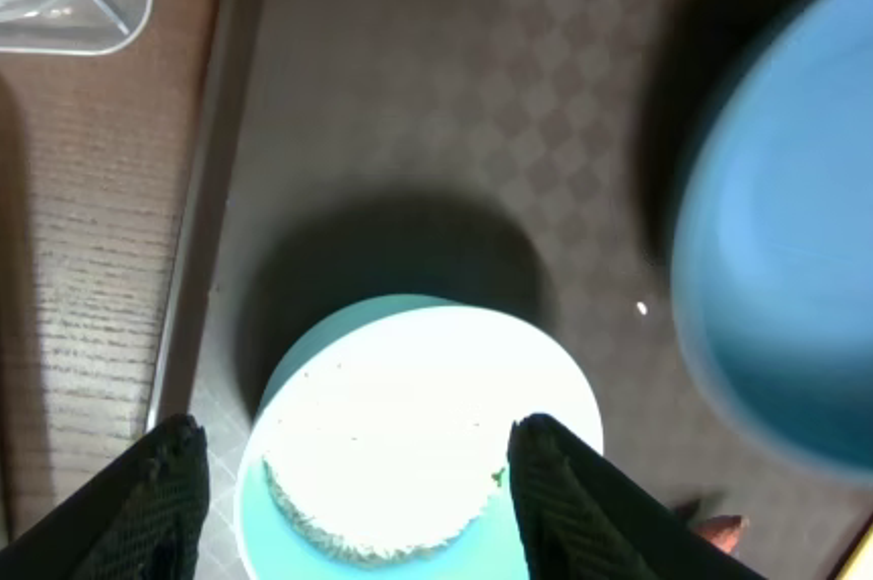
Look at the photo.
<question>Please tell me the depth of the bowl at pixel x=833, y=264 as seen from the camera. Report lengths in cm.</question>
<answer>The bowl at pixel x=833, y=264 sits about 27.3 cm away.</answer>
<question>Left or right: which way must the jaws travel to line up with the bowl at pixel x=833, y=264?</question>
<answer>I'm going with right.</answer>
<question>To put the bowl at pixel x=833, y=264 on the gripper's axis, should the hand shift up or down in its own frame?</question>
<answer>Go down.</answer>
